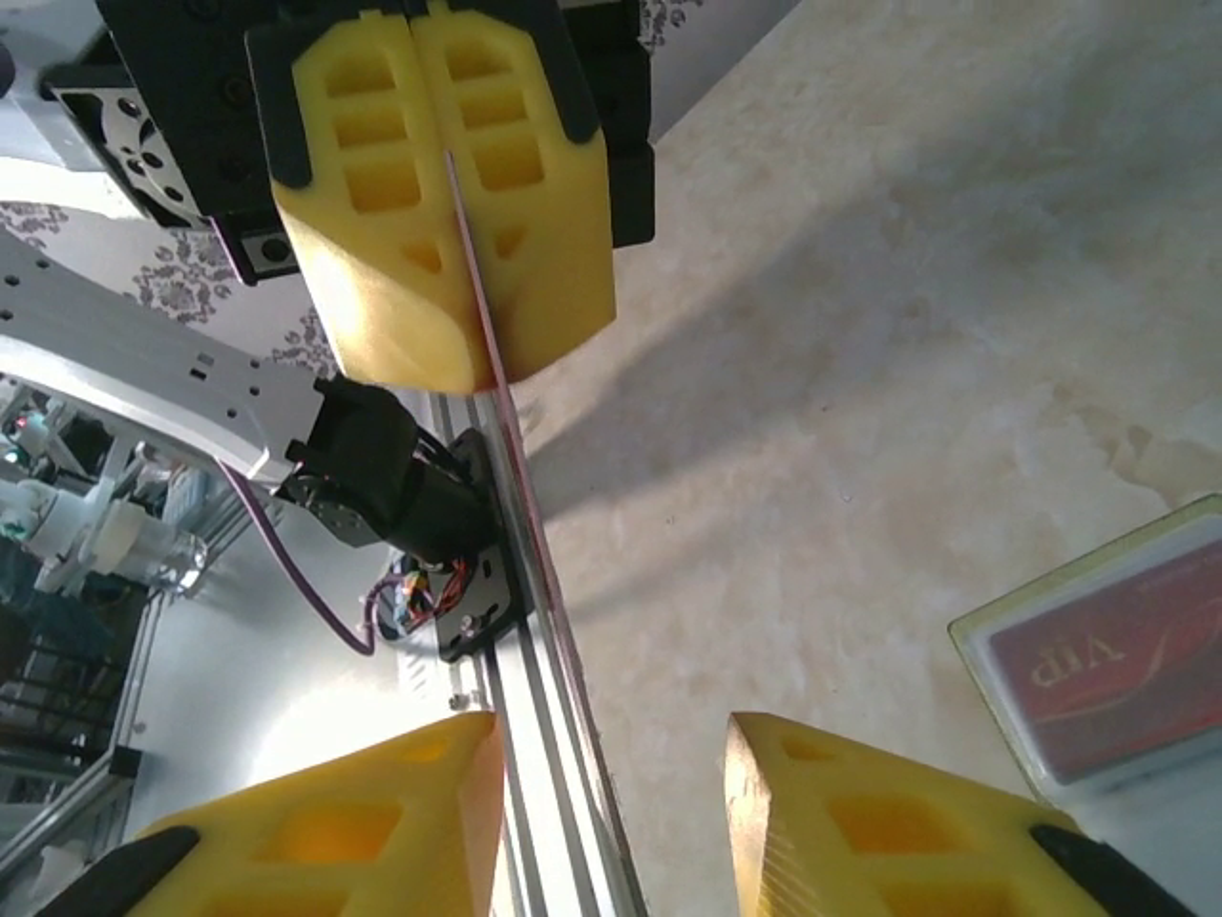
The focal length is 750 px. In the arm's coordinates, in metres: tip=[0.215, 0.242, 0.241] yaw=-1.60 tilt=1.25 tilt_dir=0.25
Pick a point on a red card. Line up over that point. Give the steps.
Red card: at (1114, 677)
Where the gripper would land: below the picture
Error right in the picture ≈ 0.043 m
Error up in the picture ≈ 0.072 m
Picture right, in the arm's axes = (cos(yaw), sin(yaw)) = (cos(-1.60), sin(-1.60)) = (-0.029, -1.000)
Picture up, in the arm's axes = (-sin(yaw), cos(yaw)) = (1.000, -0.029)
Move = error right × picture right + error up × picture up = 0.043 × (-0.029, -1.000) + 0.072 × (1.000, -0.029) = (0.071, -0.045) m
Target = tip + move = (0.215, 0.242) + (0.071, -0.045) = (0.286, 0.197) m
Length of the move = √(0.071² + (-0.045)²) = 0.084 m
Lined up already (within 0.02 m)? 0.084 ≥ 0.02, so no
